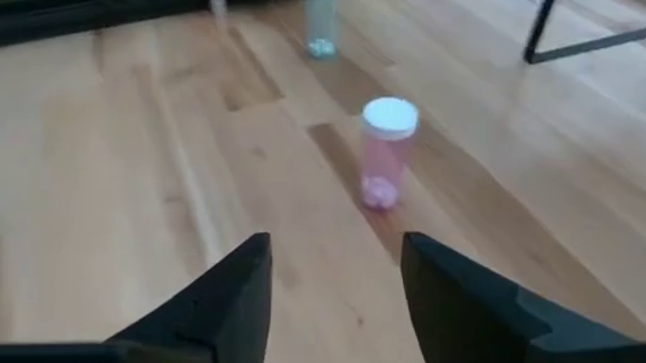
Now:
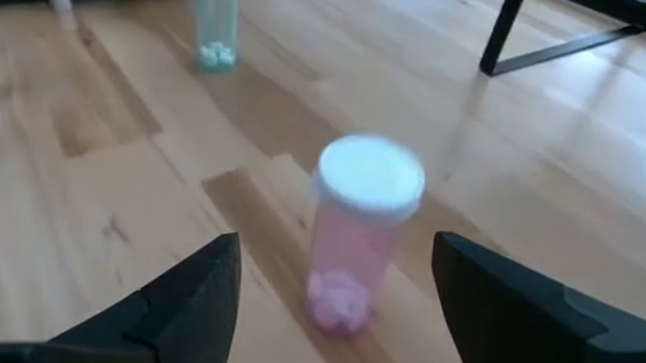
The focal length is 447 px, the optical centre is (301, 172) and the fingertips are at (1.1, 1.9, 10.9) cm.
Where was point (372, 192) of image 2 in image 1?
[390, 123]
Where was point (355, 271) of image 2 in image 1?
[387, 175]
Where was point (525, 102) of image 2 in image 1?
[558, 86]
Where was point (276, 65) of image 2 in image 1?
[362, 54]
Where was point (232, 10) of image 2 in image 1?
[332, 17]
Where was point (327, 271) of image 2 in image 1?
[372, 176]
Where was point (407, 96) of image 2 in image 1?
[456, 79]
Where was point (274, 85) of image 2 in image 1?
[358, 69]
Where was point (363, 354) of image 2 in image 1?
[390, 222]
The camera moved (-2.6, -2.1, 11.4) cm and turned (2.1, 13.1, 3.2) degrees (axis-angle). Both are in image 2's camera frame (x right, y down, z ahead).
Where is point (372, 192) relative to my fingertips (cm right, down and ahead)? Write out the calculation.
Match in image 1: (390, 123)
Lens distortion: small
Without the rotation = (390, 123) rotated by (-2.1, -13.1, -3.2) degrees = (284, 138)
Parallax in x = 284 − 372 = -88 px
Pixels from centre = 284 − 301 = -17 px
Depth = (focal length × move right − pixels from centre × move ahead) / parallax = (447 × (-2.6) − (-17) × 11.4) / (-88) = (-1162.2 − (-193.8)) / (-88) = -968.4 / (-88) = 11.0 cm
Right of the camera = (x − centre x) × depth / focal length = (372 − 301) × 11.0 / 447 = 1.7 cm
Down from the camera = (y − centre y) × depth / focal length = (192 − 172) × 11.0 / 447 = 0.5 cm
Offset = (right, down, depth) − fingertips = (1.7, 0.5, 11.0) − (1.1, 1.9, 10.9) = (0.6, -1.4, 0.1) cm
Between the fingers? maybe
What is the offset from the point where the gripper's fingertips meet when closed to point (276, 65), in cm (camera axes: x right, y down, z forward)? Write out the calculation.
Match in image 1: (362, 54)
Lens distortion: small
Without the rotation = (362, 54) rotated by (-2.1, -13.1, -3.2) degrees = (253, 71)
Parallax in x = 253 − 276 = -23 px
Pixels from centre = 253 − 301 = -48 px
Depth = (focal length × move right − pixels from centre × move ahead) / parallax = (447 × (-2.6) − (-48) × 11.4) / (-23) = (-1162.2 − (-547.2)) / (-23) = -615 / (-23) = 26.7 cm
Right of the camera = (x − centre x) × depth / focal length = (276 − 301) × 26.7 / 447 = -1.5 cm
Down from the camera = (y − centre y) × depth / focal length = (65 − 172) × 26.7 / 447 = -6.4 cm
Offset = (right, down, depth) − fingertips = (-1.5, -6.4, 26.7) − (1.1, 1.9, 10.9) = (-2.6, -8.3, 15.8) cm
Between the fingers? no
